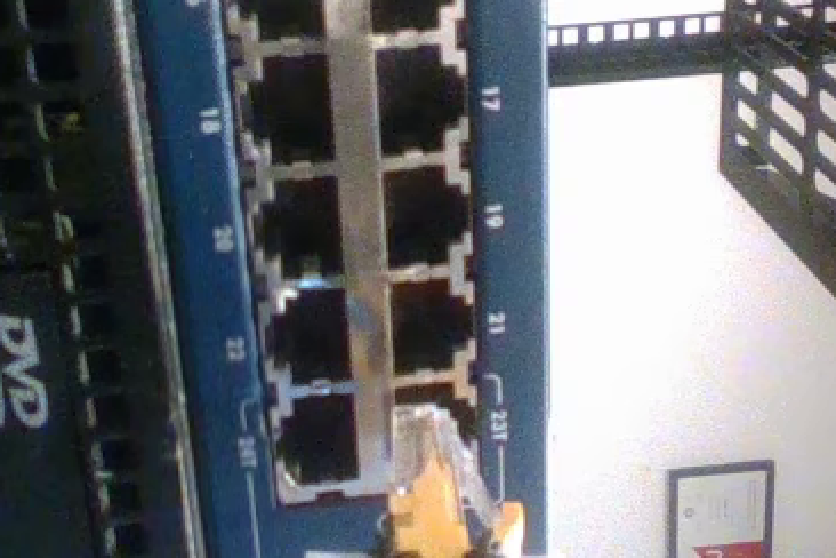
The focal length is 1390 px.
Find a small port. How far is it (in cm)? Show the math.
Position in the image: (423, 206)
Endpoints: (425, 168), (425, 261)
Apparent span = 261 - 168 = 93 px
Actual span ≈ 1.1 cm
Distance = focal length * actual span / apparent span = 1390 * 1.1 / 93 = 16.4 cm
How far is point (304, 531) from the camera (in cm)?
17.6
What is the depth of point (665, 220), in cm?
299.9
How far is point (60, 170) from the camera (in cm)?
14.2
